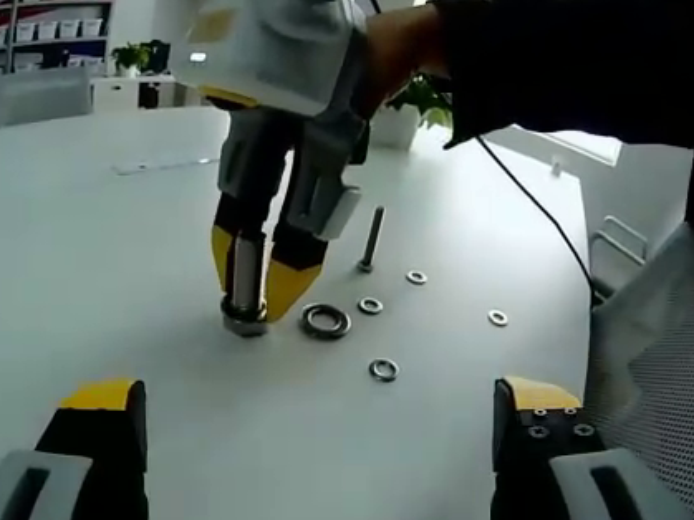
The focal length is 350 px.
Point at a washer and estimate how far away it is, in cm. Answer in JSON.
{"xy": [320, 308], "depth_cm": 25.3}
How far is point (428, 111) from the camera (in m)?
0.86
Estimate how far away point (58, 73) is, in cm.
80.9
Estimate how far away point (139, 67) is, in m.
2.82
